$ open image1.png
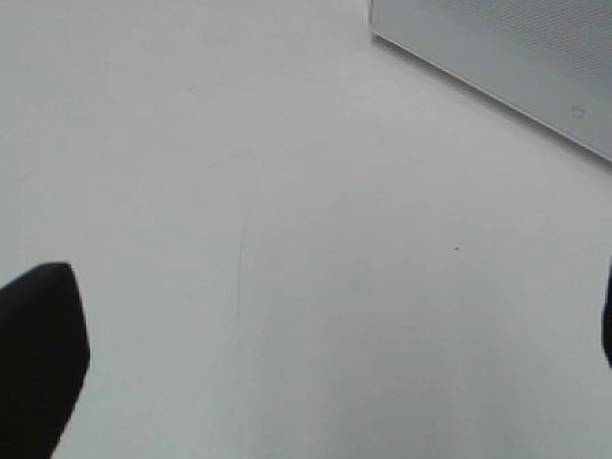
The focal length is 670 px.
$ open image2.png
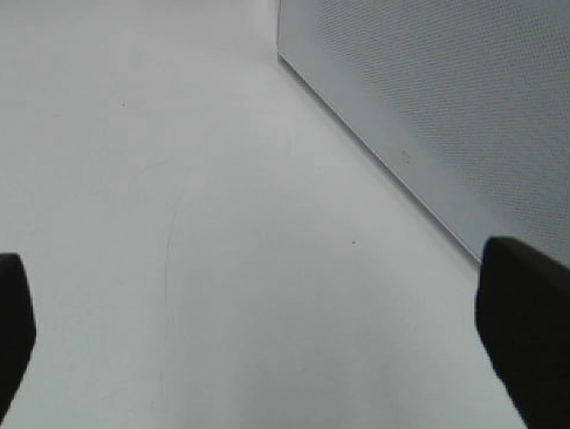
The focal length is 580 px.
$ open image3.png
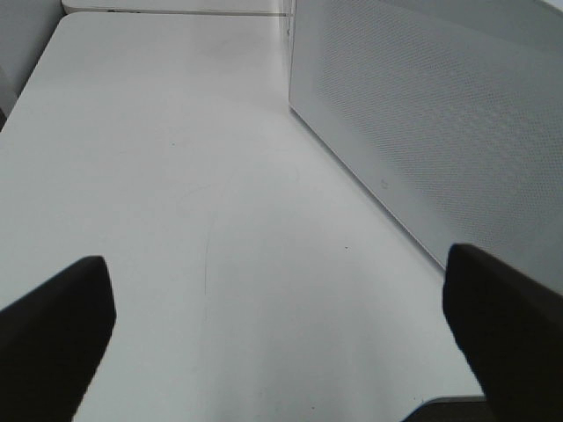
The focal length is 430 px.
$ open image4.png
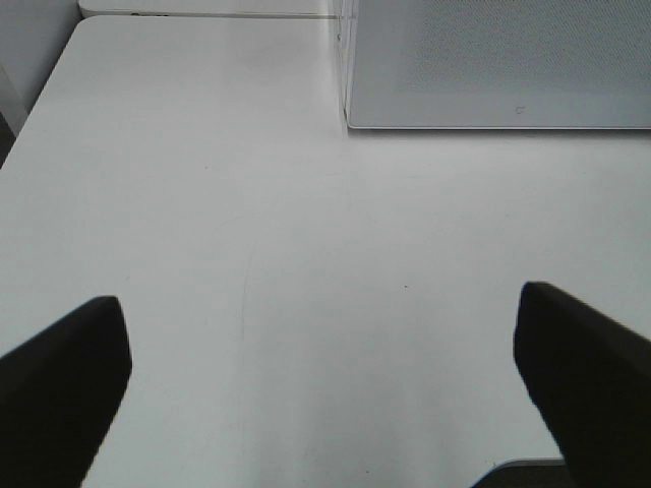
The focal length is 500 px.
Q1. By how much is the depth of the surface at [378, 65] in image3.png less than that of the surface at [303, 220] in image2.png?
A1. 6.9 centimeters

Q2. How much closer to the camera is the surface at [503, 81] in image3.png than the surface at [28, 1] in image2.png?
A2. 31.8 centimeters

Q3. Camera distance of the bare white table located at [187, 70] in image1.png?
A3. 53.4 centimeters

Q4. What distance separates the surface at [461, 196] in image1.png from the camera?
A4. 45.2 centimeters

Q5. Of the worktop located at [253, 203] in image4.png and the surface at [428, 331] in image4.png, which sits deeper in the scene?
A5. the worktop located at [253, 203] in image4.png

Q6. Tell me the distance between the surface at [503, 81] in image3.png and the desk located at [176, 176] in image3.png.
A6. 32.1 centimeters

